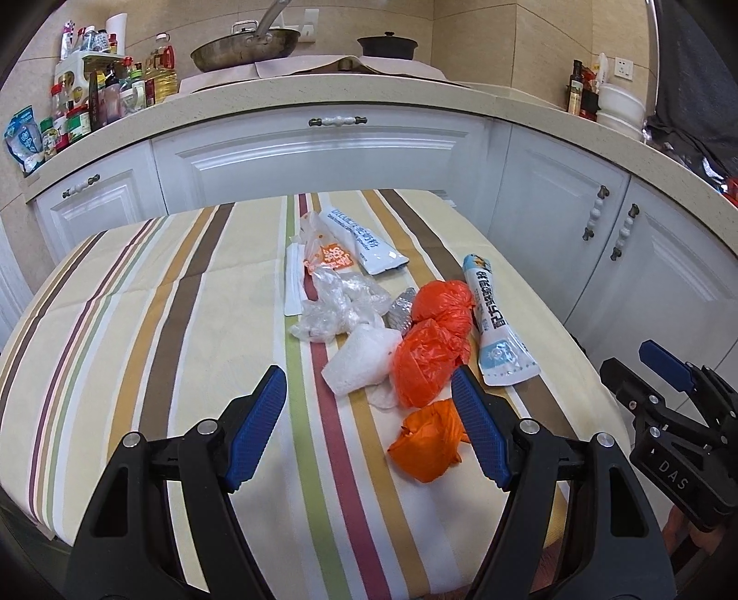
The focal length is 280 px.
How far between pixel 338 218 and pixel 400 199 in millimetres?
176

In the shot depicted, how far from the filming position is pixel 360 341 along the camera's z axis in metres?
0.18

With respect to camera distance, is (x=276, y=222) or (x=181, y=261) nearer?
(x=181, y=261)

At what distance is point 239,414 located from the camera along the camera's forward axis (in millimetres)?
80

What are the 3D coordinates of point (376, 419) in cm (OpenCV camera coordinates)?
(0.4, 7.9, 17.3)

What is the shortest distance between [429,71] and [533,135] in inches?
13.56

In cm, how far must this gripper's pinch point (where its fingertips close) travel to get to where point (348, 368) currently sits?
4.3

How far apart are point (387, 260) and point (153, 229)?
415 mm

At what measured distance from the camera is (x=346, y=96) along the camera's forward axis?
456mm

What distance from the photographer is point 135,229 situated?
1.265 ft

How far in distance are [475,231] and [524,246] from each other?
34.9cm

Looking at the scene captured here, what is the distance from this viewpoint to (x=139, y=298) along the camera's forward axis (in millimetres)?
249

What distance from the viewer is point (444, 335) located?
6.56 inches

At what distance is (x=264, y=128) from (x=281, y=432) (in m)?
0.54

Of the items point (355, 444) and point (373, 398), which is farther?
point (373, 398)

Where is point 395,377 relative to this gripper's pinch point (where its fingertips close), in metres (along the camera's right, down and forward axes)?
(0.015, 0.012, 0.032)

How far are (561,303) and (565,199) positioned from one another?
0.785ft

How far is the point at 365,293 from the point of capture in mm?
222

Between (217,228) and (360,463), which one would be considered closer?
(360,463)

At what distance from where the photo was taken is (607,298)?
426 millimetres

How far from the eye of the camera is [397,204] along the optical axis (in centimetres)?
43.7

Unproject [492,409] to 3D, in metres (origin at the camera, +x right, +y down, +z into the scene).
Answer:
(0.040, 0.037, 0.083)

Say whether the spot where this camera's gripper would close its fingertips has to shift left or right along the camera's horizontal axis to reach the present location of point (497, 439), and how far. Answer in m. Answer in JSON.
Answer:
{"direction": "right", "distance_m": 0.038}

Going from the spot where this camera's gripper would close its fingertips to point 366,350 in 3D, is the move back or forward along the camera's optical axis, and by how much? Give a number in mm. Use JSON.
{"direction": "forward", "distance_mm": 42}

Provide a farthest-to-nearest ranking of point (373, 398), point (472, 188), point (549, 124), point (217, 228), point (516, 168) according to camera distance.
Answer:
1. point (472, 188)
2. point (516, 168)
3. point (549, 124)
4. point (217, 228)
5. point (373, 398)

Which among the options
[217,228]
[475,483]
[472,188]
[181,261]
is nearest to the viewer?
[475,483]

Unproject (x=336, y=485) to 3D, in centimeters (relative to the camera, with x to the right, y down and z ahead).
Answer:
(-1.9, 10.8, 13.9)
